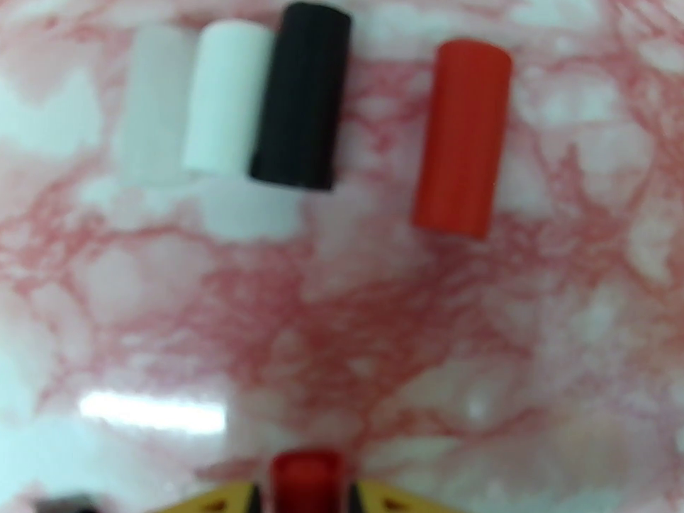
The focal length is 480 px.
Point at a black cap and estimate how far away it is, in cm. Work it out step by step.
Location: (300, 113)
Edges: (266, 88), (341, 100)
Apparent size = √((341 - 266)² + (100 - 88)²) = 76 px
Actual size ≈ 1.4 cm
Distance from the camera = focal length · actual size / apparent size = 480 · 1.4 / 76 = 8.8 cm
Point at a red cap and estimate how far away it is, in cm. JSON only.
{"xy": [467, 117], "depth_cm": 8.1}
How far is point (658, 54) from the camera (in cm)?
8.4
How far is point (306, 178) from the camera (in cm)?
8.7
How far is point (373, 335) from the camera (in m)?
0.10
